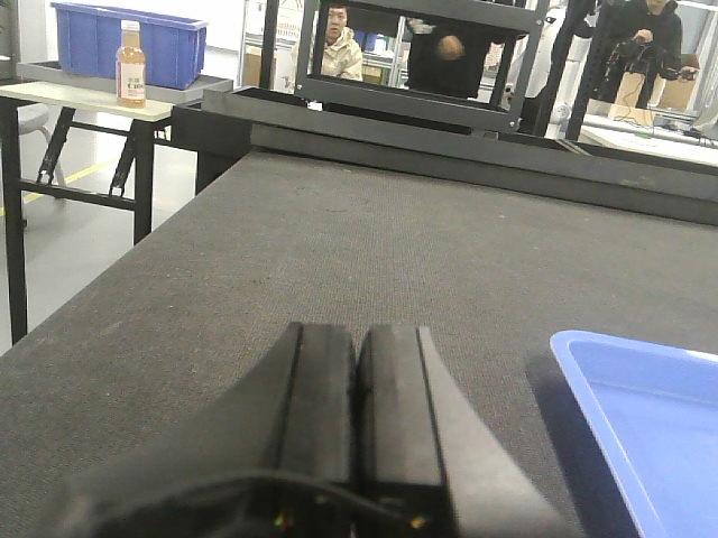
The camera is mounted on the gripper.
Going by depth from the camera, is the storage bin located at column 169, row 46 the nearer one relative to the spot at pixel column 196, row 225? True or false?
False
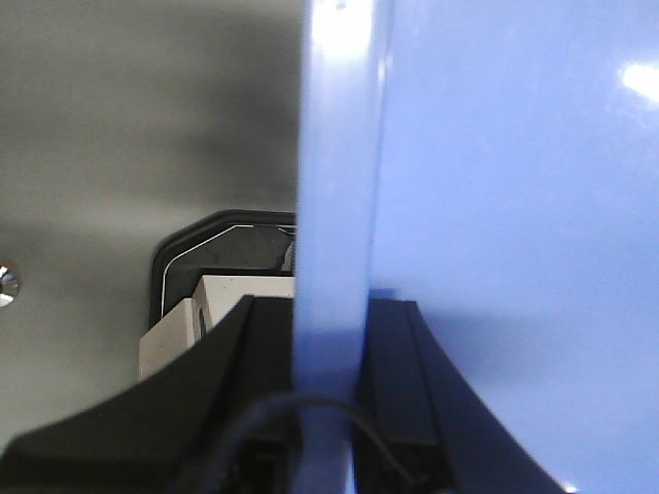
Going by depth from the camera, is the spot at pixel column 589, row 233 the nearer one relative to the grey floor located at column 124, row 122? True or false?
True
